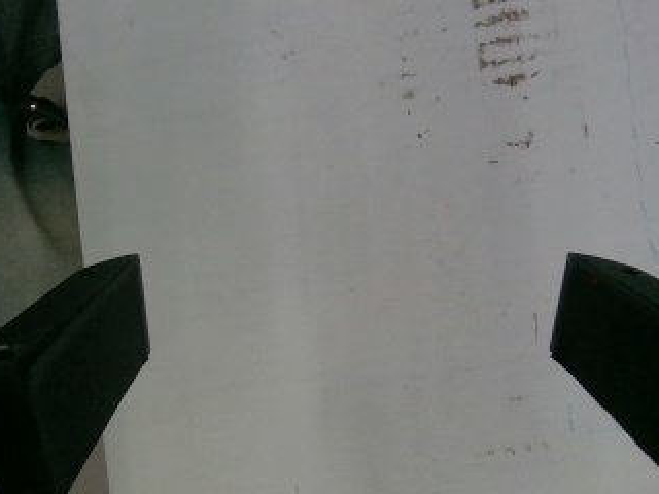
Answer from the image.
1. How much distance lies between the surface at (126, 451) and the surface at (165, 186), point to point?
They're about 14.7 cm apart.
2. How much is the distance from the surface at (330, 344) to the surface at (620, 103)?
About 20.0 cm.
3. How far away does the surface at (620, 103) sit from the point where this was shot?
That's 24.3 cm.
